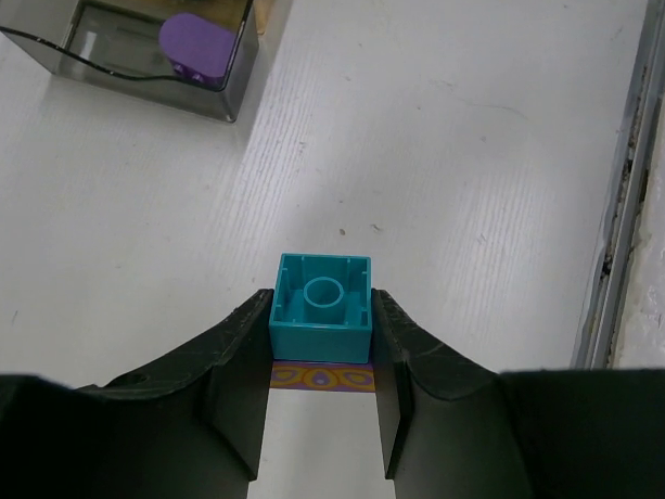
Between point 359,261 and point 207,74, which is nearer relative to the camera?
point 359,261

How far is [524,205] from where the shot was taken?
1.144 ft

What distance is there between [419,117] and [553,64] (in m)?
0.133

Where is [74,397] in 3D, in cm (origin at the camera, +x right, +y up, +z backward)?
(-2.5, -1.5, -4.1)

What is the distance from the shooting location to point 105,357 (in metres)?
0.313

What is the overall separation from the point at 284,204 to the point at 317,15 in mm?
165

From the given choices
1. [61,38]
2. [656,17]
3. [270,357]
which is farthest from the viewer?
[656,17]

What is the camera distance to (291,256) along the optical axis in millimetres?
147

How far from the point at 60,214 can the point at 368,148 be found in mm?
244

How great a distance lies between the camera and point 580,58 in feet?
1.211

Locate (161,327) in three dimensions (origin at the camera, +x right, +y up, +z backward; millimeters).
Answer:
(-129, -58, -318)

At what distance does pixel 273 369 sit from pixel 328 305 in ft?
0.098

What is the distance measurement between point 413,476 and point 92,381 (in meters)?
0.314

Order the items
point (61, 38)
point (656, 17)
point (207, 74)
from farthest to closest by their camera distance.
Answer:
point (656, 17) → point (61, 38) → point (207, 74)

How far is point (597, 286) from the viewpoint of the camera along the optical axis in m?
0.346

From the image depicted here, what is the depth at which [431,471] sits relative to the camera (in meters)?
0.062

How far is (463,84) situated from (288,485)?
0.349m

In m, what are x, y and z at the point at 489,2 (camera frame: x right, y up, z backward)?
(0.138, 0.217, -0.369)

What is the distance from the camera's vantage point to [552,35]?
14.56 inches

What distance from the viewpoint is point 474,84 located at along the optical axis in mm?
359

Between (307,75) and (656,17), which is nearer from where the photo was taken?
(307,75)

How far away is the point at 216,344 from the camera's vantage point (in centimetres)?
9.5

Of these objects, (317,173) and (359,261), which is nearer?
(359,261)
